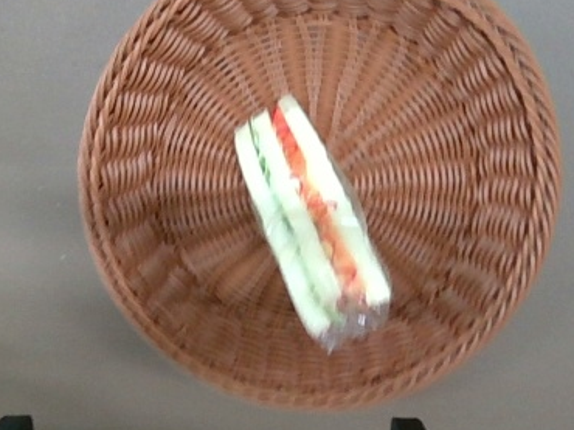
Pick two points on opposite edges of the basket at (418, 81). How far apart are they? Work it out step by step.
Physical size: about 28.7 cm
Opposite edges: (79, 171), (559, 171)
Size in pixels = 559 - 79 = 480 px
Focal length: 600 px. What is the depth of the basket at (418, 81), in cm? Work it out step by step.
Depth = focal length * physical size / size in pixels = 600 * 28.7 / 480 = 35.9 cm
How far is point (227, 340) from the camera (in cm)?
41.8
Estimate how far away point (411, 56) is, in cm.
38.3
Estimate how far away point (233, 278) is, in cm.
42.7
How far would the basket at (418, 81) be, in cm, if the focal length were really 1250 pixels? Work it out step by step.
Depth = focal length * physical size / size in pixels = 1250 * 28.7 / 480 = 74.7 cm
